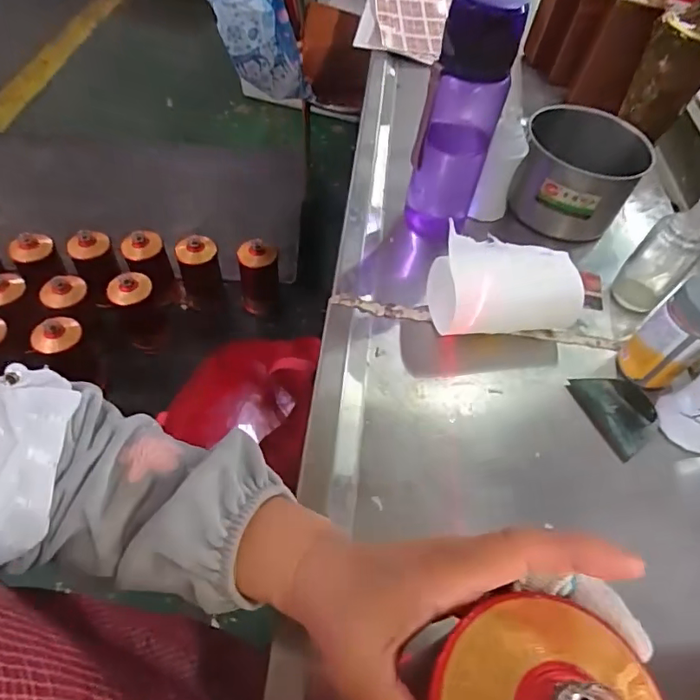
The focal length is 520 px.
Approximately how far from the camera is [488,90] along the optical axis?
0.475 meters

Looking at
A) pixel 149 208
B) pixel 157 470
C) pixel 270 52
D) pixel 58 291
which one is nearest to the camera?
pixel 157 470

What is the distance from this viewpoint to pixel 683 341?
42.9 centimetres

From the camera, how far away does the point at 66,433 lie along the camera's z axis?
11.94 inches

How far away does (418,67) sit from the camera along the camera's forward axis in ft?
2.741

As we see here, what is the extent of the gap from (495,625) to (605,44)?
842 mm

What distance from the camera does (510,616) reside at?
197 mm

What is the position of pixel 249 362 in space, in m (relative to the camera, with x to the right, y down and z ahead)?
(-0.169, 0.022, 0.879)

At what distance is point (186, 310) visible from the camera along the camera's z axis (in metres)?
1.252

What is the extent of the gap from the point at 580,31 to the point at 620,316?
50.1 cm

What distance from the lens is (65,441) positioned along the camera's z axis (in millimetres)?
303

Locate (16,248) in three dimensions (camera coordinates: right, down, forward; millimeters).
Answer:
(-688, -210, 1083)

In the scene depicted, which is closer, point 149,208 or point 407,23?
point 407,23

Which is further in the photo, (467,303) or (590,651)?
(467,303)

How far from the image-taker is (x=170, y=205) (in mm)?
1720

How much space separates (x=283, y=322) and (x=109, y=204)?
2.747 ft

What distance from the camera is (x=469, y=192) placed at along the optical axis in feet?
1.815

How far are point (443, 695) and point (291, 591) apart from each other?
95 millimetres

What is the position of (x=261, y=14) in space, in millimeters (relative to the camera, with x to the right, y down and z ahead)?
(-178, -672, 1057)

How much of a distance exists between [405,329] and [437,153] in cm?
17.6

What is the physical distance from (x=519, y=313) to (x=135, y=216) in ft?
4.790

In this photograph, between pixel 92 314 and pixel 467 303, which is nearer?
pixel 467 303

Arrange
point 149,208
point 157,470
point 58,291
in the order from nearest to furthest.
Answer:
point 157,470 → point 58,291 → point 149,208
